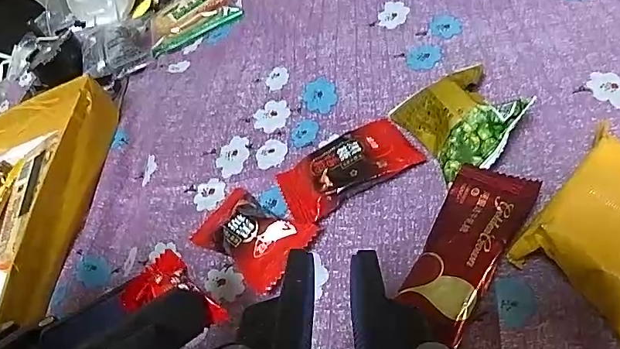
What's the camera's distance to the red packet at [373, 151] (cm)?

21.3 centimetres or so.

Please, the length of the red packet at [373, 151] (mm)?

63 millimetres end to end.

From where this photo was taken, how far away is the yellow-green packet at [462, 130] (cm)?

About 18.9 centimetres.

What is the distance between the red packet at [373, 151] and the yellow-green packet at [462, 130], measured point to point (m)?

Around 0.043 metres, point to point.

